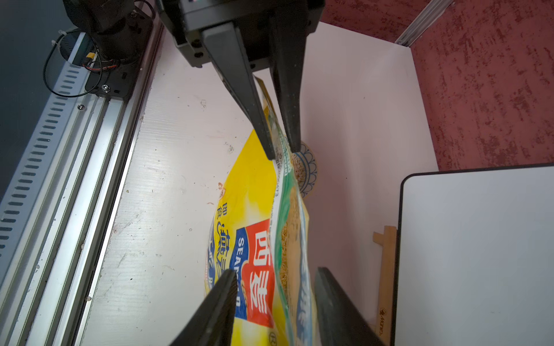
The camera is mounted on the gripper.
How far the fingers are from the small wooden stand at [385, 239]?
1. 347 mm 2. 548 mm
1
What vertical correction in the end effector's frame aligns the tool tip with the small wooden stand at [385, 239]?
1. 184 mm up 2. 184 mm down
2
